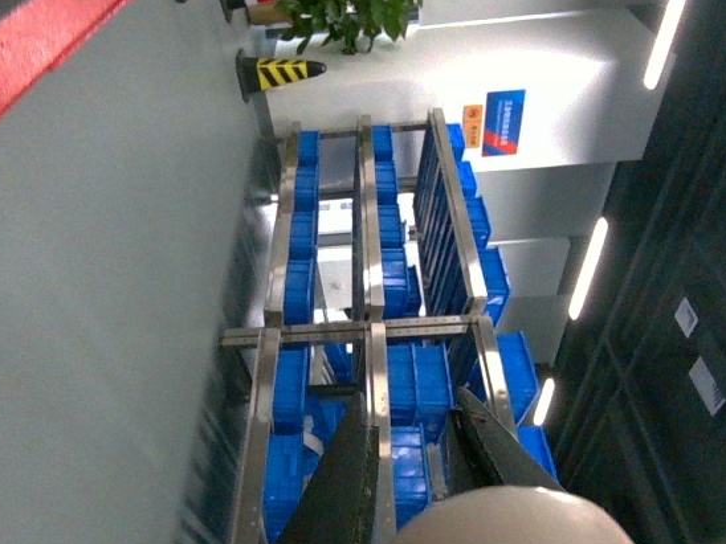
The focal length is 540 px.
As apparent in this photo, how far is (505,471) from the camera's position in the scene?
0.273 ft

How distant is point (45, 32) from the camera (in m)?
0.266

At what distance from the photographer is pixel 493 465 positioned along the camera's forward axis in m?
0.084

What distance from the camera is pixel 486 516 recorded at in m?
0.070

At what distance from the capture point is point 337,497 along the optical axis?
3.08 inches

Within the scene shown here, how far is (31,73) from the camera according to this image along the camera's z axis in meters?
0.275

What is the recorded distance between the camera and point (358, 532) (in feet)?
0.247

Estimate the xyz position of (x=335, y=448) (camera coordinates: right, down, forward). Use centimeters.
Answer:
(-0.5, 3.0, 8.8)

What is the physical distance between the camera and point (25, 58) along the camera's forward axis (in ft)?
0.855

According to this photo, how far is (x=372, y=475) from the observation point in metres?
0.086
